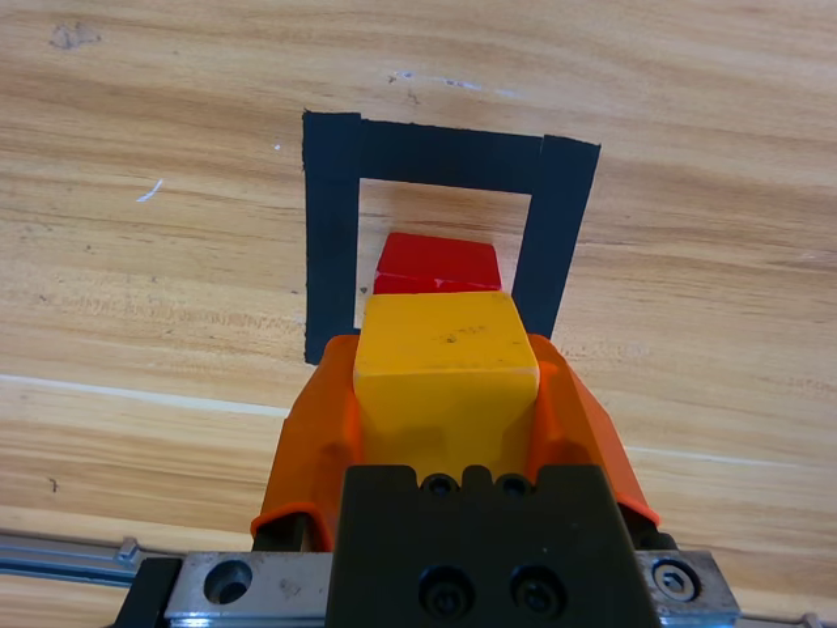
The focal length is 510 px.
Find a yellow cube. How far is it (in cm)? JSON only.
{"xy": [446, 365], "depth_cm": 11.5}
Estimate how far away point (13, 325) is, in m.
0.224
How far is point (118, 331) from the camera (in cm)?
22.3
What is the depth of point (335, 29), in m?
0.162
